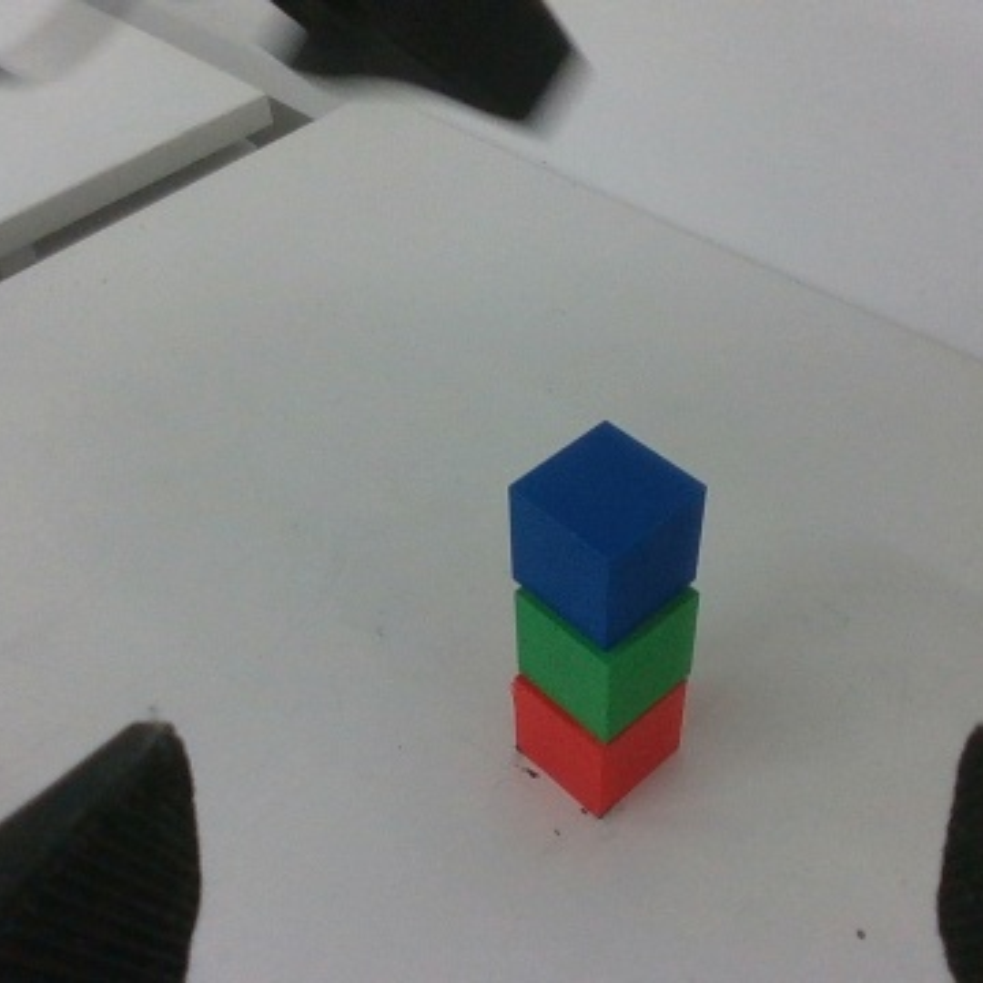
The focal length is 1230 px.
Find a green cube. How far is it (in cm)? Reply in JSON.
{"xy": [596, 681], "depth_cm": 44.9}
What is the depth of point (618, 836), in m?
0.503
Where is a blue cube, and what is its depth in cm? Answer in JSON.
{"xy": [607, 503], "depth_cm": 42.1}
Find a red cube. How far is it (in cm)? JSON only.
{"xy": [596, 768], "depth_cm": 48.5}
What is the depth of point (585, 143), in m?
0.816
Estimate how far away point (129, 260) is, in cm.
77.6
